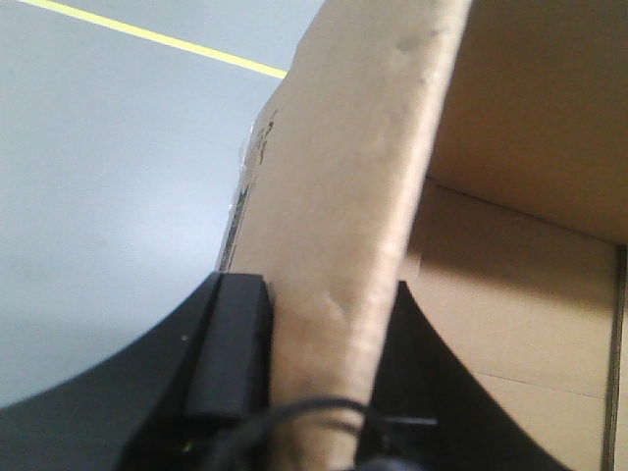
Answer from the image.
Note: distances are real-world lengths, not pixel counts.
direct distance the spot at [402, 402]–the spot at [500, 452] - 1.5 centimetres
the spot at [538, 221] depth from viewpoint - 37.6 centimetres
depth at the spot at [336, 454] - 7.0 centimetres
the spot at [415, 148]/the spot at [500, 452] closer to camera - the spot at [500, 452]
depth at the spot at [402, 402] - 7.2 centimetres
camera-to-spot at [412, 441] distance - 6.7 centimetres
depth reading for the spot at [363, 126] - 9.5 centimetres
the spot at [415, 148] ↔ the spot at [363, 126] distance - 1.6 centimetres
